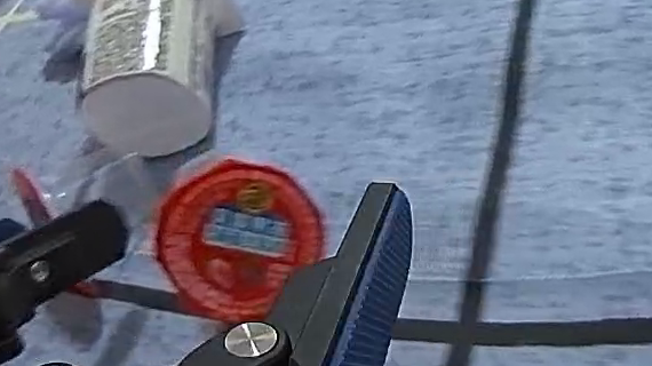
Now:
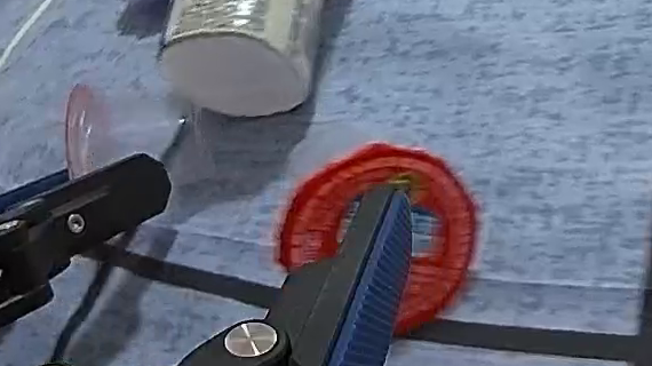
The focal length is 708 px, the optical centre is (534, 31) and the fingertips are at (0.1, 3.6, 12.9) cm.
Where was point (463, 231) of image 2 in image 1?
[312, 235]
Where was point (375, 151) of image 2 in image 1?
[226, 167]
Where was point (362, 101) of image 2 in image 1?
[242, 130]
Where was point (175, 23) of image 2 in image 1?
[90, 72]
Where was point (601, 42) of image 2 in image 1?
[444, 69]
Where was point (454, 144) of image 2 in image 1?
[315, 164]
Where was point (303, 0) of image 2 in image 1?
[197, 42]
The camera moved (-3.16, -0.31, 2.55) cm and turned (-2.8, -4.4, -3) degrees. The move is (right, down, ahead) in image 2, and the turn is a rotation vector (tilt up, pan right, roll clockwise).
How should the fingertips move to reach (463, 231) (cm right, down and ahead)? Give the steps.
Same point in image 1: (312, 235)
Lens distortion: too large to triangulate
Depth ≈ 15.6 cm
Right of the camera ≈ -1.6 cm
Down from the camera ≈ 4.6 cm
Offset = (right, down, depth) − fingertips = (-1.6, 4.6, 15.6) − (0.1, 3.6, 12.9) = (-1.7, 1.0, 2.7) cm
Between the fingers? no
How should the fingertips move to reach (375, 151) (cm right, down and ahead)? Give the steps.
Same point in image 1: (226, 167)
Lens distortion: too large to triangulate
Depth ≈ 14.1 cm
Right of the camera = (x − centre x) × depth / focal length = (375 − 534) × 14.1 / 708 = -3.2 cm
Down from the camera = (y − centre y) × depth / focal length = (151 − 31) × 14.1 / 708 = 2.4 cm
Offset = (right, down, depth) − fingertips = (-3.2, 2.4, 14.1) − (0.1, 3.6, 12.9) = (-3.3, -1.2, 1.2) cm
Between the fingers? maybe
